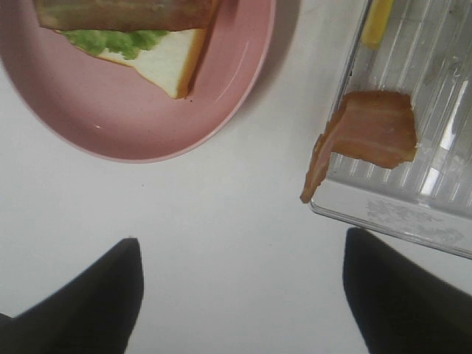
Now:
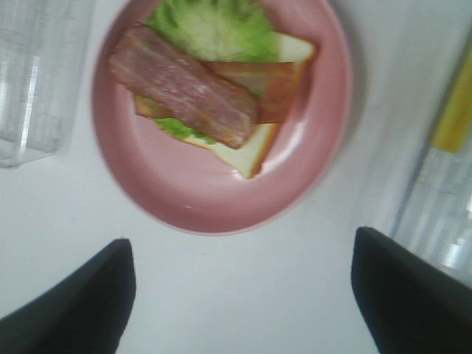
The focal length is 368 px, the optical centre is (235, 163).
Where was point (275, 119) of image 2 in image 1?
[195, 24]
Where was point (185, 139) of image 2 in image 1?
[101, 55]
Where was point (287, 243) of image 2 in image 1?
[224, 169]
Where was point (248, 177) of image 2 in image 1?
[176, 96]
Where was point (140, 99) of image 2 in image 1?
[42, 7]
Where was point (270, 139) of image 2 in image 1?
[196, 51]
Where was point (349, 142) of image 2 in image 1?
[284, 53]
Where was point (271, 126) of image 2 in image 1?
[194, 34]
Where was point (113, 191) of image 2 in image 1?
[34, 122]
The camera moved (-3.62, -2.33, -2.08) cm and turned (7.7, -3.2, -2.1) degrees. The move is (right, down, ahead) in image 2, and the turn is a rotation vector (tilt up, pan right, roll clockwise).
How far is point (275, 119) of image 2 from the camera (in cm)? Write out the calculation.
In image 1: (195, 24)
Lens distortion: small
Corrected for the turn = (195, 24) rotated by (-7.7, 3.2, 2.1) degrees = (221, 78)
Shift in x = 221 - 275 = -54 px
Pixels from centre = 221 - 235 = -14 px
Depth = (focal length * move right - pixels from centre * move ahead) / shift = (368 * (-3.62) - (-14) * (-2.08)) / (-54) = (-1332.16 - 29.12) / (-54) = -1361.28 / (-54) = 25.2 cm
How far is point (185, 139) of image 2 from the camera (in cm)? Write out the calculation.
In image 1: (101, 55)
Lens distortion: small
Corrected for the turn = (101, 55) rotated by (-7.7, 3.2, 2.1) degrees = (130, 104)
Shift in x = 130 - 185 = -55 px
Pixels from centre = 130 - 235 = -105 px
Depth = (focal length * move right - pixels from centre * move ahead) / shift = (368 * (-3.62) - (-105) * (-2.08)) / (-55) = (-1332.16 - 218.4) / (-55) = -1550.56 / (-55) = 28.2 cm
